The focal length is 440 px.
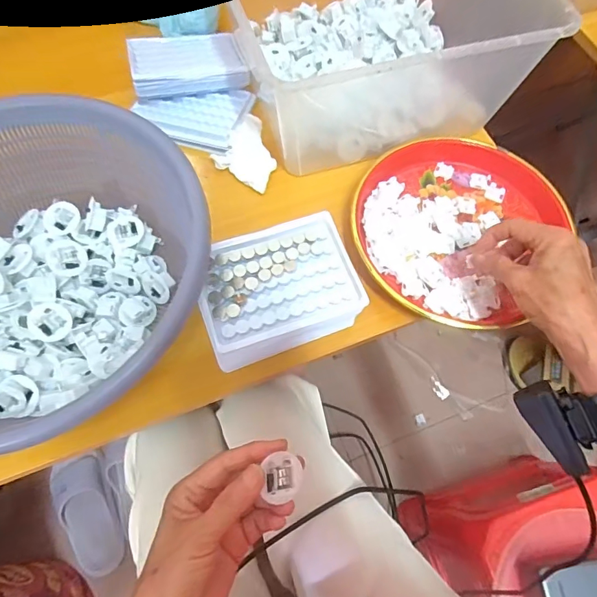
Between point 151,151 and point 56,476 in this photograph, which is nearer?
point 151,151

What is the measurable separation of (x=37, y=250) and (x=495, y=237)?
16.33 inches

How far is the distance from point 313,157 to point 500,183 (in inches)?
8.37

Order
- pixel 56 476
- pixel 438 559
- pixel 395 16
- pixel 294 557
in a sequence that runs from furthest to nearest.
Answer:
1. pixel 56 476
2. pixel 438 559
3. pixel 395 16
4. pixel 294 557

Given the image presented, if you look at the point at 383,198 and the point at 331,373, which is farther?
the point at 331,373

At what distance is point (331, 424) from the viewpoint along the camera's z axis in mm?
862

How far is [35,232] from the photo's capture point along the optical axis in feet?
1.372

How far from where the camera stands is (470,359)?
1.003 meters

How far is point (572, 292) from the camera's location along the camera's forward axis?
0.331 metres

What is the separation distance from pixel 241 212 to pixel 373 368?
54.5cm

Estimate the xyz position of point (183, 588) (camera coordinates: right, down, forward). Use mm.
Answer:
(-64, 162, 248)

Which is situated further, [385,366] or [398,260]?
[385,366]

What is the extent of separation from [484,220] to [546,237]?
129mm

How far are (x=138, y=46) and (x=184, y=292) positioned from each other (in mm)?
377

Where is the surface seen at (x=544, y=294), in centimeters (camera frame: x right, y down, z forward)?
(18.8, -0.3, 33.8)

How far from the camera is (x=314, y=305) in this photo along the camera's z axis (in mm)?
370

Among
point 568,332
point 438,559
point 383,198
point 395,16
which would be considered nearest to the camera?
point 568,332

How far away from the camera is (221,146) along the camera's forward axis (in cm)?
48.8

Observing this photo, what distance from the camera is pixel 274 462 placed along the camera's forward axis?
0.295 m

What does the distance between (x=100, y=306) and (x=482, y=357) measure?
2.782 feet

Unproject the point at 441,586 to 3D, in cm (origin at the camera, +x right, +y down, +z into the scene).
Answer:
(13.2, 26.5, 40.9)

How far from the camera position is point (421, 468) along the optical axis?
83.1 centimetres

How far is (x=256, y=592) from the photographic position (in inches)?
17.16
